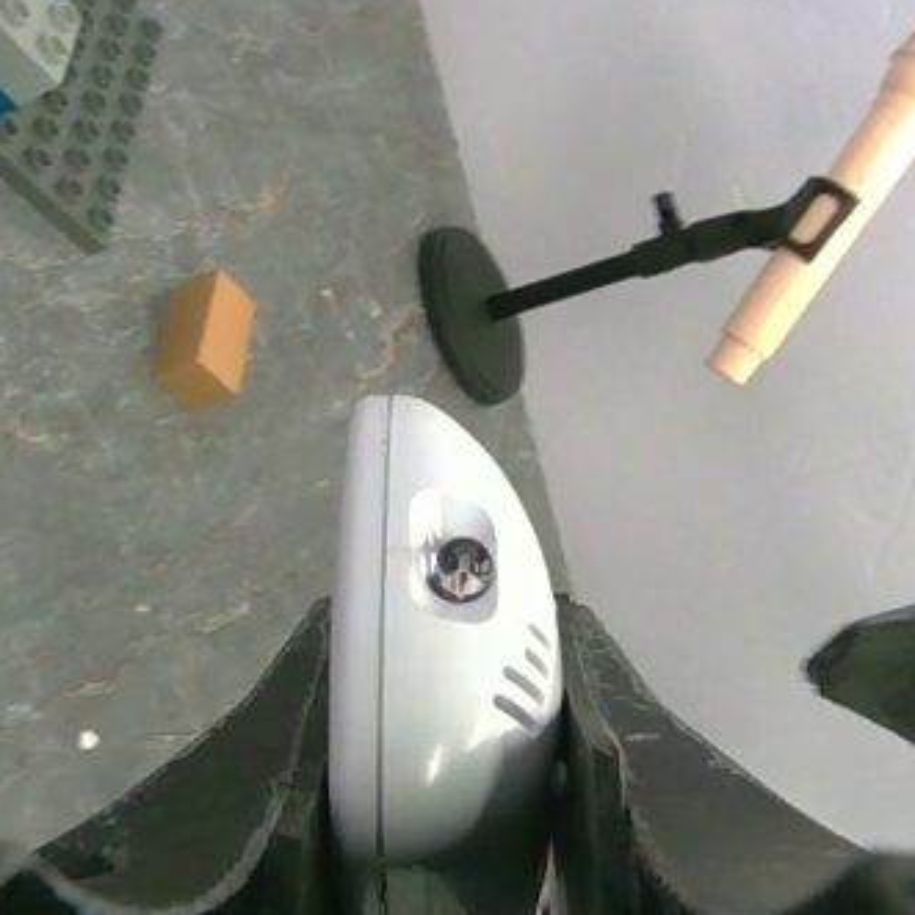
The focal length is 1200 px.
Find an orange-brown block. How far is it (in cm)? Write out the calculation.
Location: (208, 324)
Endpoints: (192, 408), (219, 272)
Size in pixels = sqrt((219 - 192)^2 + (408 - 272)^2) = 139 px
Physical size ≈ 5.5 cm
Depth = focal length * physical size / size in pixels = 1200 * 5.5 / 139 = 47.5 cm
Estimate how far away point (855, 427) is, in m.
0.786
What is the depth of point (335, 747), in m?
0.097
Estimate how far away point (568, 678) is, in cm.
11.2
